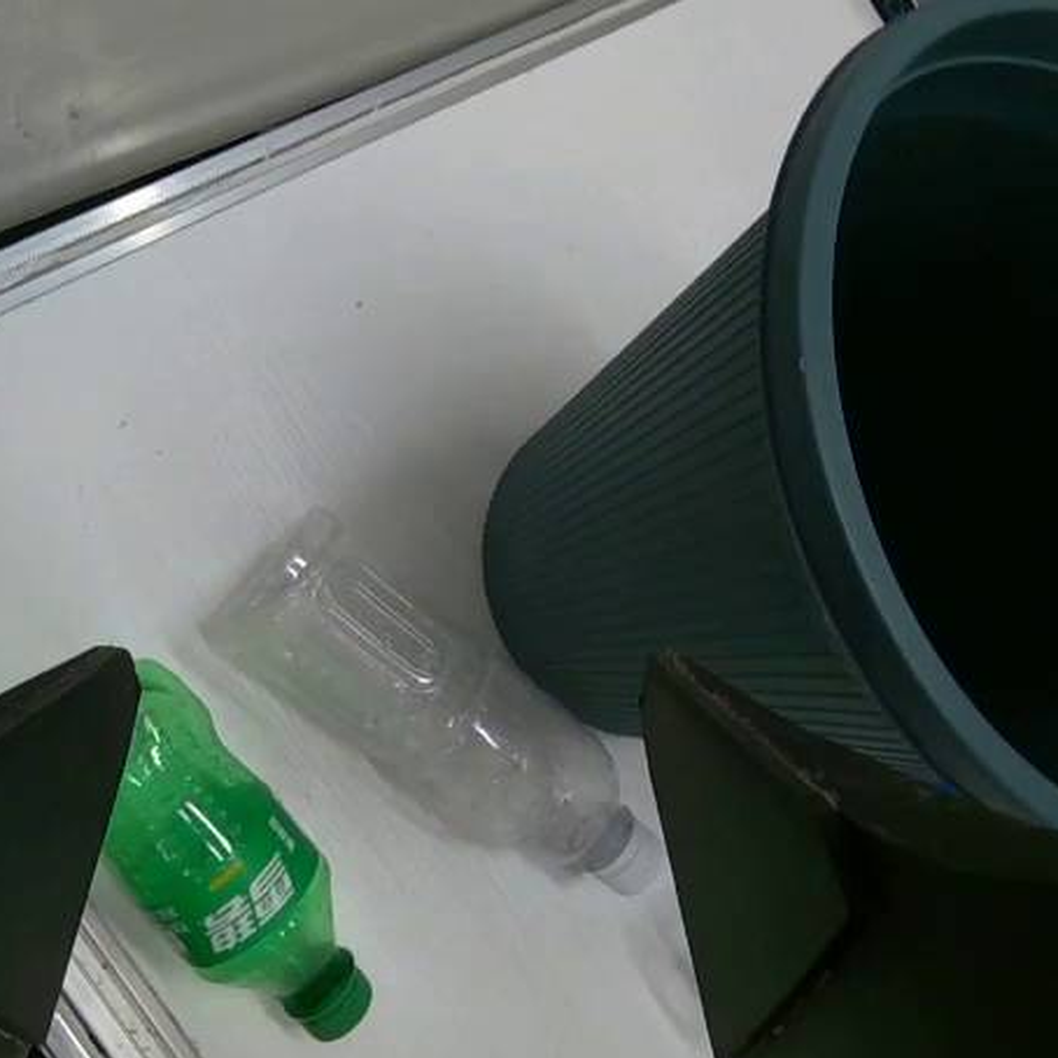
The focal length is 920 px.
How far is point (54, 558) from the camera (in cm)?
36.9
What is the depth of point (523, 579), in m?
0.384
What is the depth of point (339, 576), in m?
0.347
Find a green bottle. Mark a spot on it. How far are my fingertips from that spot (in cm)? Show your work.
Where the fingertips would meet: pixel (383, 671), depth ≈ 14.9 cm
Green bottle: pixel (222, 863), depth ≈ 31.5 cm
Forward = object depth - fingertip depth = 31.5 - 14.9 = 16.6 cm
Right of the fingertips ≈ -6.1 cm
Down from the fingertips ≈ 8.5 cm
Total distance = √(forward² + right² + down²) = √(16.6² + (-6.1)² + 8.5²) = 19.6 cm
